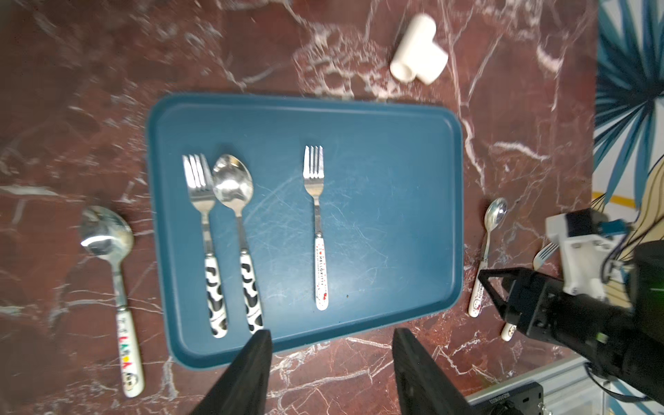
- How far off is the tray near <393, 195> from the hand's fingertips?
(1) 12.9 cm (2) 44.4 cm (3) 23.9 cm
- 3
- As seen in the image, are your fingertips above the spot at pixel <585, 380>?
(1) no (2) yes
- 2
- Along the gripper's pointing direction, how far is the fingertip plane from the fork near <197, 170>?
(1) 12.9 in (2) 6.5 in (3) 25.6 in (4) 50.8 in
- 2
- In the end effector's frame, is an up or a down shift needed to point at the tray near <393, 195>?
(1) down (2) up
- 1
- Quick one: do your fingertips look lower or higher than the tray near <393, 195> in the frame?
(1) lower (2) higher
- 1
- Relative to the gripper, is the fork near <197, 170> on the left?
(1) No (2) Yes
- 2
